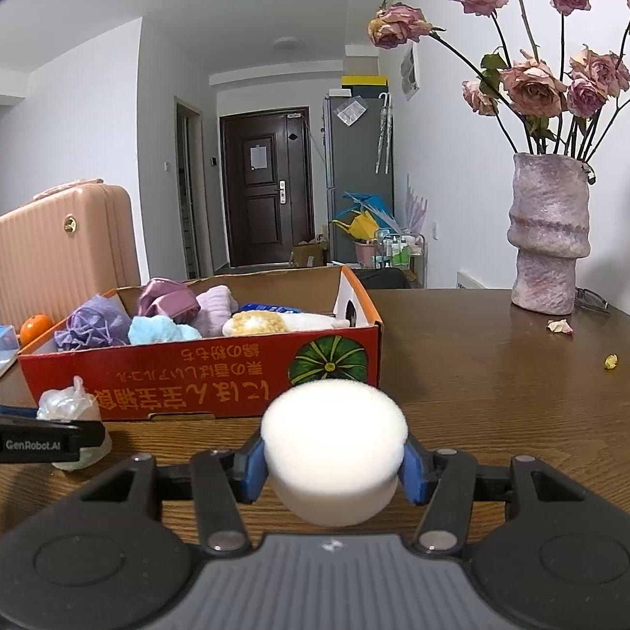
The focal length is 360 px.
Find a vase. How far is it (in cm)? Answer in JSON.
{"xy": [549, 213], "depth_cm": 41.0}
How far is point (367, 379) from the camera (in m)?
0.269
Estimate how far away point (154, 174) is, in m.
2.488
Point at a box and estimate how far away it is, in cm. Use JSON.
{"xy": [224, 377], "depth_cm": 25.8}
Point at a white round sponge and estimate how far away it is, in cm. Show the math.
Pixel: (334, 438)
Endpoints: (267, 464), (404, 441)
Apparent size = √((404 - 267)² + (464 - 441)²) = 139 px
Real size ≈ 4.8 cm
Depth = focal length × real size / apparent size = 360 × 4.8 / 139 = 12.4 cm
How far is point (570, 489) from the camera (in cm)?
6.8
